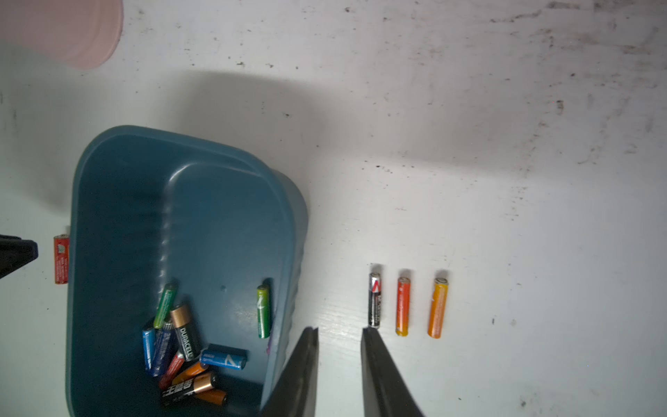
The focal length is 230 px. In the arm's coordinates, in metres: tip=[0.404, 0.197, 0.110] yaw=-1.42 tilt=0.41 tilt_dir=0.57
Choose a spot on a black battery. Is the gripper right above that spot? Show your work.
Black battery: at (374, 299)
Spot straight below the gripper: (356, 261)
Gap right in the picture ~ 0.015 m
Gap up in the picture ~ -0.026 m
Picture right, in the arm's axes = (cos(yaw), sin(yaw)) = (cos(-1.42), sin(-1.42)) = (0.150, -0.989)
Picture up, in the arm's axes = (-sin(yaw), cos(yaw)) = (0.989, 0.150)
Move = gap right * picture right + gap up * picture up = 0.015 * (0.150, -0.989) + (-0.026) * (0.989, 0.150) = (-0.023, -0.019) m
Goal = tip + move = (0.404, 0.197) + (-0.023, -0.019) = (0.381, 0.178) m
Distance to move = sqrt((-0.023)**2 + (-0.019)**2) = 0.030 m
Lined up (within 0.02 m)? 0.030 >= 0.02, so no
